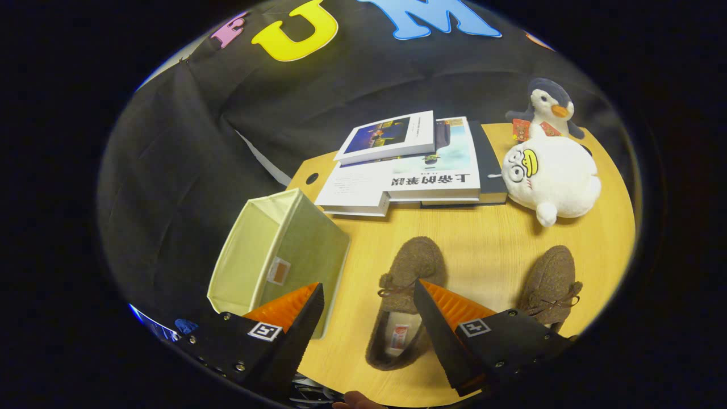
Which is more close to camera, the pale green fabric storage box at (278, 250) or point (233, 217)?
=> The pale green fabric storage box at (278, 250), it seems.
